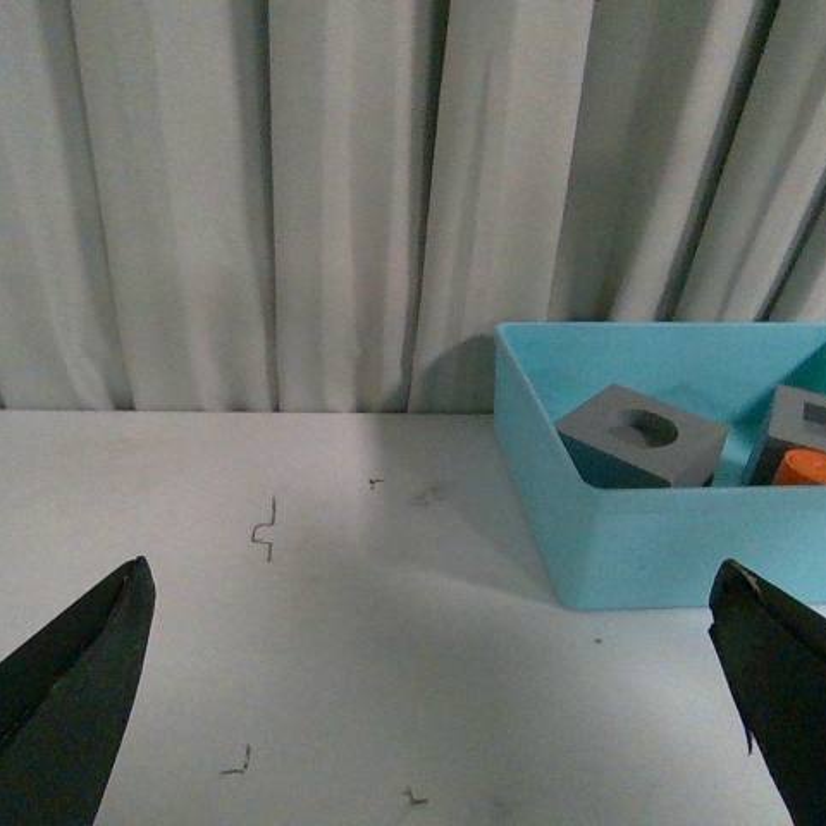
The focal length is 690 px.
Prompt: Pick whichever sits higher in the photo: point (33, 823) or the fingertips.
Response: the fingertips

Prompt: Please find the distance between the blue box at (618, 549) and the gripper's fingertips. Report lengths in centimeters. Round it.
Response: 34 cm

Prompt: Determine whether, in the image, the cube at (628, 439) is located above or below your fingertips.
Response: above

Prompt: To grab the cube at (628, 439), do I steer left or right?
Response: right

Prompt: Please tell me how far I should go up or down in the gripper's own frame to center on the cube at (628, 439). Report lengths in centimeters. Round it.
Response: down 17 cm

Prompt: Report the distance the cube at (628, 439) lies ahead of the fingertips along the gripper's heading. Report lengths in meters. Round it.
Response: 0.32 m

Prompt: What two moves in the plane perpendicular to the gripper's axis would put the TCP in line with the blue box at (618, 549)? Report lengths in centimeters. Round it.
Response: right 15 cm / down 20 cm

